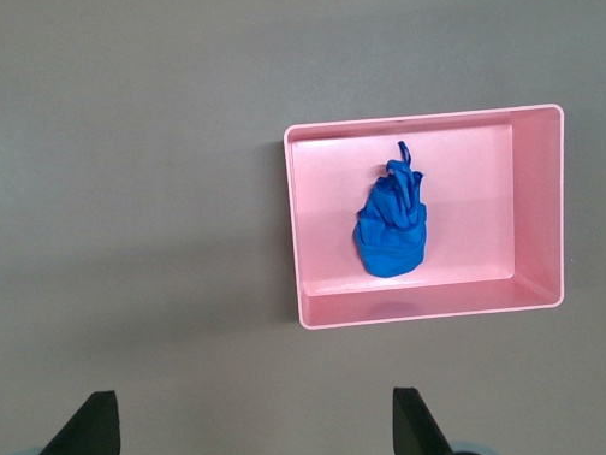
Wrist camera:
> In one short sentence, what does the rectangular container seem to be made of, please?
The container seems to be made of plastic.
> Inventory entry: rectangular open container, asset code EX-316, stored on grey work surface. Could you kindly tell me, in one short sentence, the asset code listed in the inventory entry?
The asset code listed is EX-316.
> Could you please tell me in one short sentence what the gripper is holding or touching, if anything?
The gripper is not holding or touching anything.
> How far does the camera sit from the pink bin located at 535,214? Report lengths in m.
The depth is 0.607 m.
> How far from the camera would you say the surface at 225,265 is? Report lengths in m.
Around 0.639 m.
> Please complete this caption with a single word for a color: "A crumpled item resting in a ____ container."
Pink
